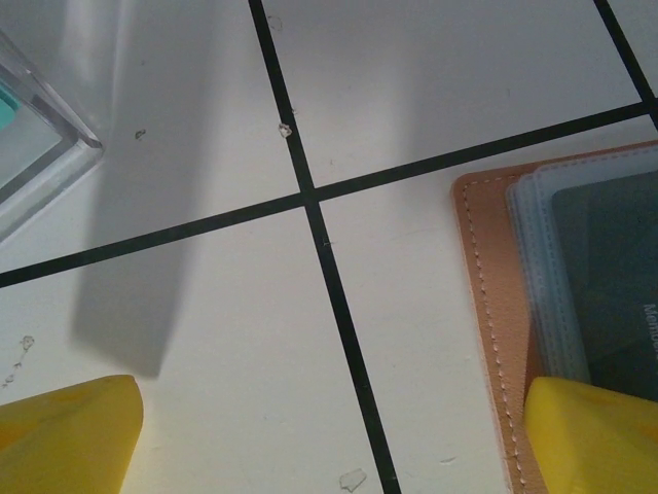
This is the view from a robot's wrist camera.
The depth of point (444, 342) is 10.1 cm.
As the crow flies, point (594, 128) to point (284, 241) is 9.1 cm.
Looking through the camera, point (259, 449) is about 9.7 cm away.
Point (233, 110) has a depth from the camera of 11.5 cm.
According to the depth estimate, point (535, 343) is 9.7 cm from the camera.
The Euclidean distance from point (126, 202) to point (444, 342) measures 9.2 cm.
